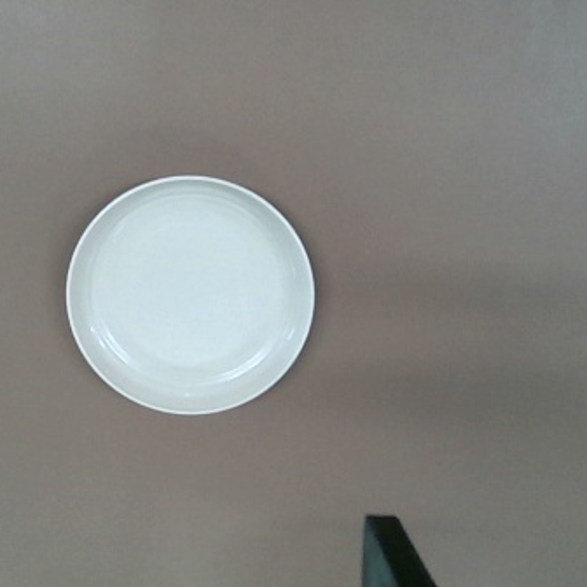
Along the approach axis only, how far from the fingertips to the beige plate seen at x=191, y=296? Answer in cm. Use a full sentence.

The beige plate seen at x=191, y=296 lies ahead of the gripper tips, along the gripper axis, by 40.3 cm.

